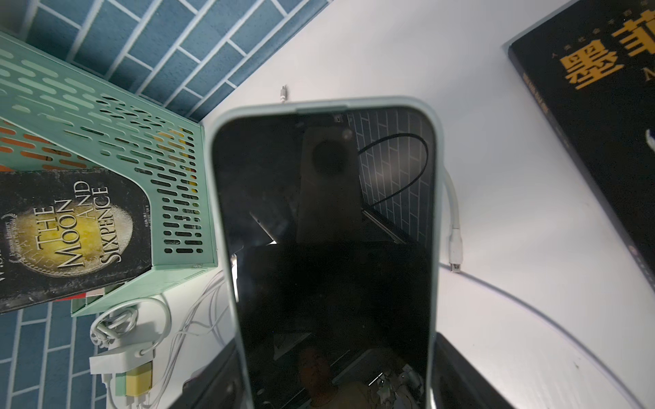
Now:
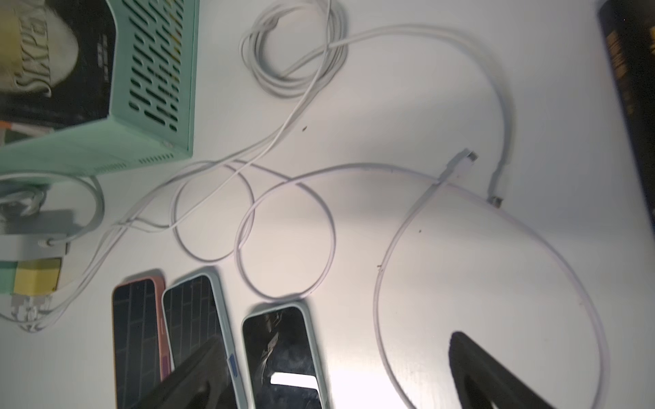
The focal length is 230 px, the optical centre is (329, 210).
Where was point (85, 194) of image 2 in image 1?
[158, 308]
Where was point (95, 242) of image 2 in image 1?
[168, 346]
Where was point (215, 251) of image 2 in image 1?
hidden
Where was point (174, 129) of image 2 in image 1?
[200, 251]
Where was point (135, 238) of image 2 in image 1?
[191, 340]
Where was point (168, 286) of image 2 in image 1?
hidden
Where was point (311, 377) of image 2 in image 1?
out of view
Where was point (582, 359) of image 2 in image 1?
out of view
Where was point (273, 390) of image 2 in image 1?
out of view
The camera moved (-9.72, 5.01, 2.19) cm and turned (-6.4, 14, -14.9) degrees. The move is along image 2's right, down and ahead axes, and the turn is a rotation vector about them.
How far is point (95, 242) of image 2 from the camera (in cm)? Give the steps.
In image 1: (168, 346)
Lens distortion: small, but non-square pixels can throw off triangulation
Depth ≈ 32.2 cm
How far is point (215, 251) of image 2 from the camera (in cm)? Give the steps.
In image 1: hidden, so can't triangulate
Depth ≈ 26.9 cm
